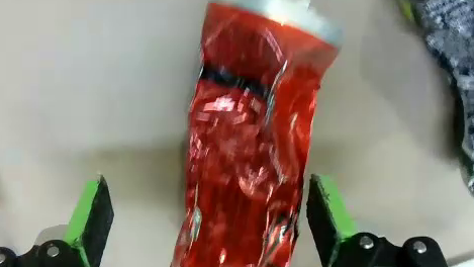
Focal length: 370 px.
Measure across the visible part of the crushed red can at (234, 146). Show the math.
Real span ~ 4.5 cm
Edges: (187, 138), (307, 159)
Span in the image = sqrt((307 - 187)**2 + (159 - 138)**2) = 122 px
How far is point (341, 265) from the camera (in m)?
0.08
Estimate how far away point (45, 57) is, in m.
0.15
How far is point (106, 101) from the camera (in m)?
0.16
